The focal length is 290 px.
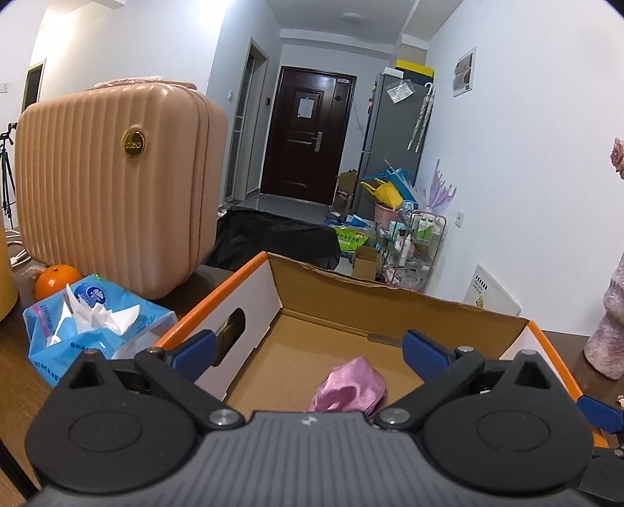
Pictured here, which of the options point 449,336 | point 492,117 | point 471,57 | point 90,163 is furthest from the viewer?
point 471,57

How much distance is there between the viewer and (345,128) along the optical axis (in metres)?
4.027

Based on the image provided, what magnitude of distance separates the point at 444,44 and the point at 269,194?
3.361m

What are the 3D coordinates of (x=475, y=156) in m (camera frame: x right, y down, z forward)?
(0.946, -0.595, 1.408)

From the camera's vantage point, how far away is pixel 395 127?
2.460m

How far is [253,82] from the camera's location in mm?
3243

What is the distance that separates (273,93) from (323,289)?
4454 mm

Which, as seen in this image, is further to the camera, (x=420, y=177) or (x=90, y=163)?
(x=420, y=177)

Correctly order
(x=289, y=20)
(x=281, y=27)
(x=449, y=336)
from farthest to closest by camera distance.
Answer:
(x=281, y=27)
(x=289, y=20)
(x=449, y=336)

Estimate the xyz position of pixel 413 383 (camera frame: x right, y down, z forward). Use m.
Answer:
(0.102, 0.120, 0.257)

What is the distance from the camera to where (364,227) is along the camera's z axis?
8.497 ft

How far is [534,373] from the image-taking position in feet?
0.246

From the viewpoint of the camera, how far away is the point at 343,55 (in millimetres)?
3551

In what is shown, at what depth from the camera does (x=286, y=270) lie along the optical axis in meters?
0.318

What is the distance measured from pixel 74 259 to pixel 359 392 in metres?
0.341

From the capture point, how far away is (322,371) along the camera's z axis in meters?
0.260

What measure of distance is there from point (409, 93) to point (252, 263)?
2753mm

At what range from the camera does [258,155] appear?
4096 mm

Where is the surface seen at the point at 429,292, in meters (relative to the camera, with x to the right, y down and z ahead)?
(0.780, 0.210, 1.800)

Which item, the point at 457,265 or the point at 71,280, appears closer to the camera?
the point at 71,280

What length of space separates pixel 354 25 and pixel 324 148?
1.929m

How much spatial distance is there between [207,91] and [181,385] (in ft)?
8.661

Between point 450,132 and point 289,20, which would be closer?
point 450,132
